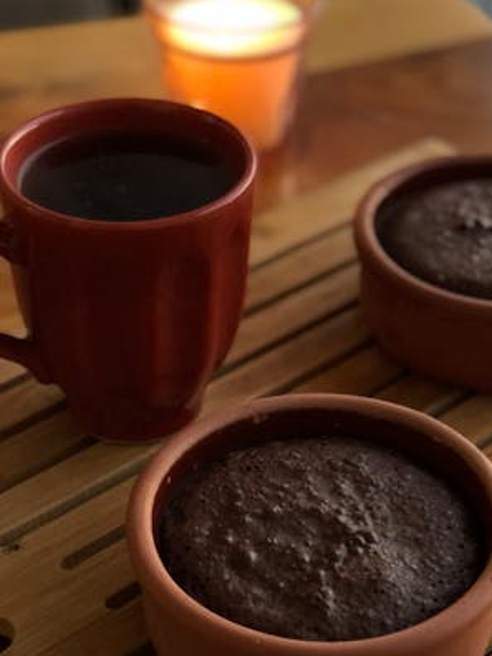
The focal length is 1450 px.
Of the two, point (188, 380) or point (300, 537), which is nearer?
point (300, 537)

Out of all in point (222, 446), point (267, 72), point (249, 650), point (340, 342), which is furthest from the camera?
point (267, 72)

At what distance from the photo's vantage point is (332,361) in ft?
2.47

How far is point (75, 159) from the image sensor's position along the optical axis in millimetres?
684

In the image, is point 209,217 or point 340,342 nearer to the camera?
point 209,217

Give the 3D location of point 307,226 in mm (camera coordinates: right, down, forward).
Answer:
(37, -61, 869)

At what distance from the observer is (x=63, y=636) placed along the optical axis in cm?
59

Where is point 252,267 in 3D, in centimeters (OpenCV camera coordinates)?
(0, -3, 83)

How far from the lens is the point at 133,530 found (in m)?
0.56

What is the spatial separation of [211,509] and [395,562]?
8 cm

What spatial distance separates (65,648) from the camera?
582 mm

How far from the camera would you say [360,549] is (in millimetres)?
551

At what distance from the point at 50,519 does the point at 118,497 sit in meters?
0.03

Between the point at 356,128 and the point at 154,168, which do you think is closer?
the point at 154,168

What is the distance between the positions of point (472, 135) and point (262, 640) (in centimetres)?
56

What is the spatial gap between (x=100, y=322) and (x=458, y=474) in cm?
17

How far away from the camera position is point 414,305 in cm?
71

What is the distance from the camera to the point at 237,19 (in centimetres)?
101

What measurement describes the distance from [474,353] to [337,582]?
0.21 m

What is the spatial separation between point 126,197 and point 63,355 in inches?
3.0

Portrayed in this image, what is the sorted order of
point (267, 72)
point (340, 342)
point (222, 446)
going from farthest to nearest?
point (267, 72) → point (340, 342) → point (222, 446)

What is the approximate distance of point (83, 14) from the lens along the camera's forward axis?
5.83 feet

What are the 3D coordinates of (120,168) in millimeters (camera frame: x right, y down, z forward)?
(-58, -74, 676)
